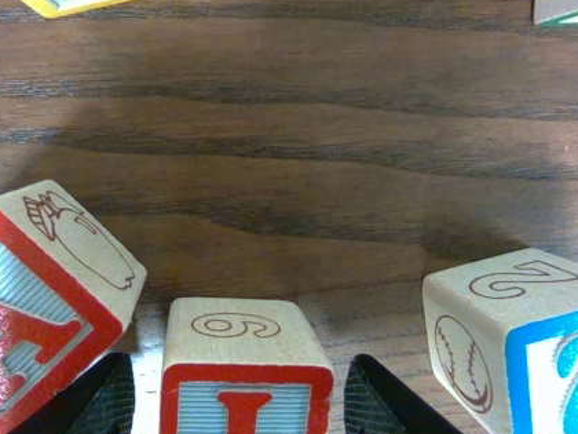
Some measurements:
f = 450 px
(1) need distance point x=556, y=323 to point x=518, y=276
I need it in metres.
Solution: My estimate is 0.018 m.
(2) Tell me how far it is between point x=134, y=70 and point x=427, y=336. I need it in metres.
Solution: The distance is about 0.093 m.
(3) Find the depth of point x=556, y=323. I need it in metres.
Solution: Roughly 0.085 m.
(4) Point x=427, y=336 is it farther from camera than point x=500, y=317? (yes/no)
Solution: Yes
